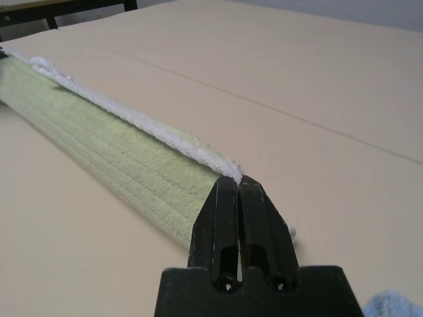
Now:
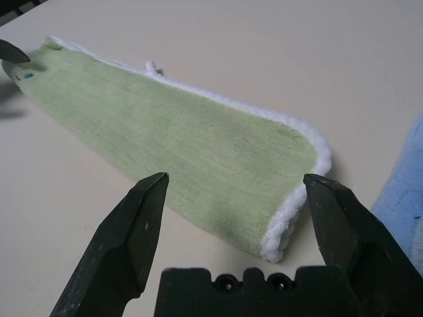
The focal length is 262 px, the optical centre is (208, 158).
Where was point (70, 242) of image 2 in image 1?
out of view
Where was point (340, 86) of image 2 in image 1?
hidden
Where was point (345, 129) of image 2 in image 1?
hidden
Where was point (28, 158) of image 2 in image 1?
out of view
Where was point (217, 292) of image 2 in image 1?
on the gripper
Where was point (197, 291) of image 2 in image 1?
on the gripper
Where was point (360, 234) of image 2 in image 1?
on the gripper
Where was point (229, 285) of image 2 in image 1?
on the gripper
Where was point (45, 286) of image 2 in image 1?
out of view
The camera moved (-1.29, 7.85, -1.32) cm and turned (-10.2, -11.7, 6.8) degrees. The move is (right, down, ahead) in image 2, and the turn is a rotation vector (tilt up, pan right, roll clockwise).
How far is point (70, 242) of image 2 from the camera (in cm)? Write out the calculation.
Match in image 1: out of view, so can't triangulate
Depth ≈ 17.7 cm
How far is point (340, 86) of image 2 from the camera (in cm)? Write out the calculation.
Match in image 1: hidden, so can't triangulate
Depth ≈ 21.0 cm
